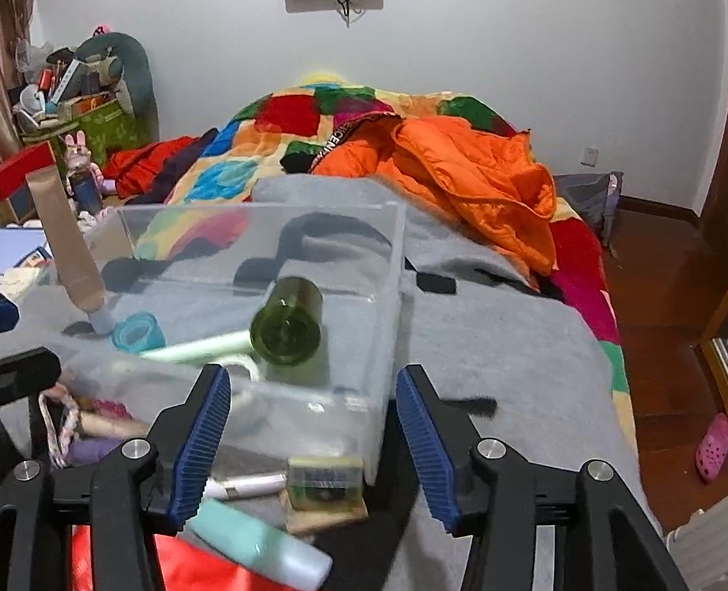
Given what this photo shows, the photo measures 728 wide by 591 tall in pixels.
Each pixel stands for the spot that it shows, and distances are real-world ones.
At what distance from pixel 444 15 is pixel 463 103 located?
0.840 metres

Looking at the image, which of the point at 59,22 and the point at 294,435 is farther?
the point at 59,22

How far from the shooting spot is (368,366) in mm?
245

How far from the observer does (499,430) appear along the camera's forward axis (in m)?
0.203

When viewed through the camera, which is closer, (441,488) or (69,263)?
(441,488)

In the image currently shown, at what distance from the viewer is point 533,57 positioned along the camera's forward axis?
1.351 meters

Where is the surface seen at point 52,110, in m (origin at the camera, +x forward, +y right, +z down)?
(1.245, -1.472, -0.899)

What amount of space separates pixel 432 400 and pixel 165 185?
981 mm

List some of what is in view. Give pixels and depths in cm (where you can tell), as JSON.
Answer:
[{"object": "mint tube", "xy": [260, 548], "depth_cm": 14.2}, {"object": "green bottle", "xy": [287, 323], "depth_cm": 21.1}, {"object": "small perfume bottle", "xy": [323, 483], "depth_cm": 15.6}, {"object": "tan tube", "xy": [63, 245], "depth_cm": 21.9}, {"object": "white pen", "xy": [247, 485], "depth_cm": 17.4}, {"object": "blue tape ring", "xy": [137, 333]}]

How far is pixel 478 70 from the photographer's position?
143.8 cm

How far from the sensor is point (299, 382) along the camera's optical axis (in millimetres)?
237

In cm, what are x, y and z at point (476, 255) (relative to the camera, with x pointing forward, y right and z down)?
(42.1, 12.8, -4.3)

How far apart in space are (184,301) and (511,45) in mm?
1698

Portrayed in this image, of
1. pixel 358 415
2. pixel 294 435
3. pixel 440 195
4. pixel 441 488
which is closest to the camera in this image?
pixel 441 488

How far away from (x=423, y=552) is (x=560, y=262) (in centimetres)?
58.5

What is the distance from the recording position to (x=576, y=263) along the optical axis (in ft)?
2.009

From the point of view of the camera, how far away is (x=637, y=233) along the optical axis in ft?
5.187

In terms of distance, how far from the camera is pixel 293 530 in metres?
0.155
